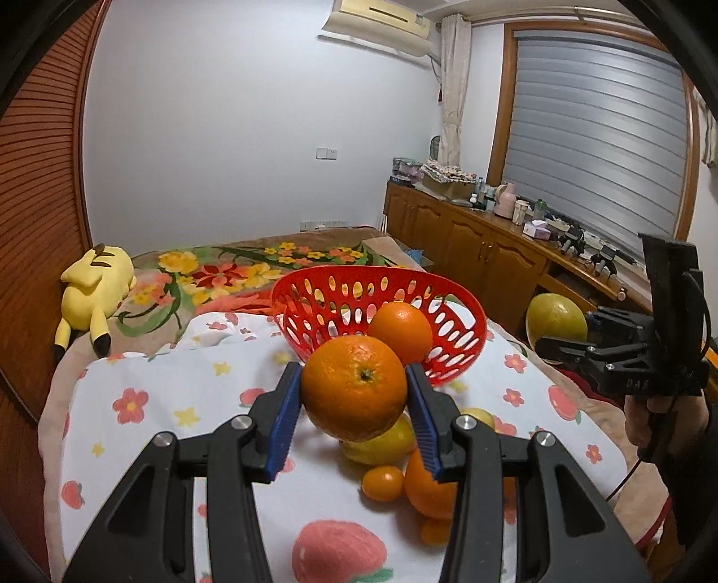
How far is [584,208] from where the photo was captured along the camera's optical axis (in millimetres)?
1203

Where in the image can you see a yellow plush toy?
(92,287)

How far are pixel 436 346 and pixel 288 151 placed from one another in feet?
6.28

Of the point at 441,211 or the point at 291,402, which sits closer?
the point at 291,402

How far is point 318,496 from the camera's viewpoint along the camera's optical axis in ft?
0.65

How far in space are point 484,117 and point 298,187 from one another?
156.3 cm

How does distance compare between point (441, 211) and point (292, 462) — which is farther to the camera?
point (441, 211)

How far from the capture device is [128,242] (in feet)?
4.94

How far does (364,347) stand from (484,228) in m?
1.60

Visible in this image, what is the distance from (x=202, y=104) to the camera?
1.28 meters

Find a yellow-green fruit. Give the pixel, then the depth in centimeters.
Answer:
[382,442], 20.8 centimeters

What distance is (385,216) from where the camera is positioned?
2.37 metres

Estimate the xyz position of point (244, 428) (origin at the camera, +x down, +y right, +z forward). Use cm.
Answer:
(3.9, -3.4, 7.2)

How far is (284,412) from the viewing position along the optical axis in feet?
0.28

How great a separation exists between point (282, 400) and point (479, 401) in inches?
12.10

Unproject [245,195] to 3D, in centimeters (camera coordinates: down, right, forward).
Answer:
(-74.9, -81.4, 180.7)

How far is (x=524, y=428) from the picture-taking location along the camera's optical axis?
10.86 inches

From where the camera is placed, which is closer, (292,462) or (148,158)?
(292,462)

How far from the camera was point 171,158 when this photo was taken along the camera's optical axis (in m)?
1.39

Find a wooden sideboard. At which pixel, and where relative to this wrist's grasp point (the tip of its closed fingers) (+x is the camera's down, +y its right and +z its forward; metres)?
(485, 251), offset (-0.308, 0.760, 1.358)

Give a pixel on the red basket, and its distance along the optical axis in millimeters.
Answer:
(382,287), 414 millimeters
